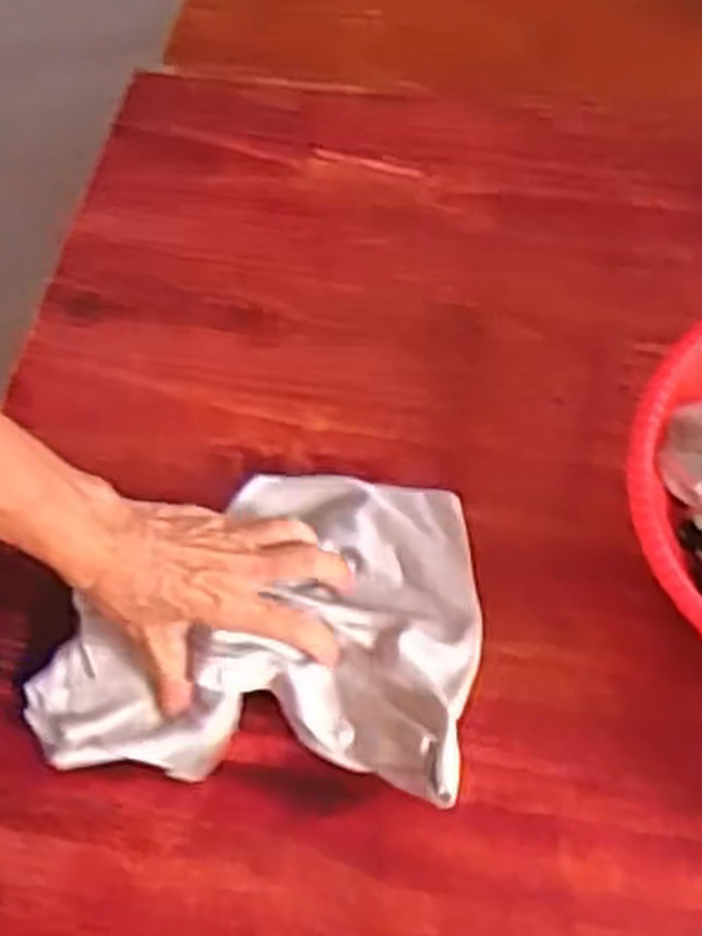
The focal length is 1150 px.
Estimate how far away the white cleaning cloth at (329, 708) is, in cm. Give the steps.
Endpoints: (26, 682), (474, 679)
Real size ~ 24.5 cm
Apparent size = sqrt((474 - 26)**2 + (682 - 679)**2) = 448 px
Depth = focal length * real size / apparent size = 1150 * 24.5 / 448 = 62.9 cm
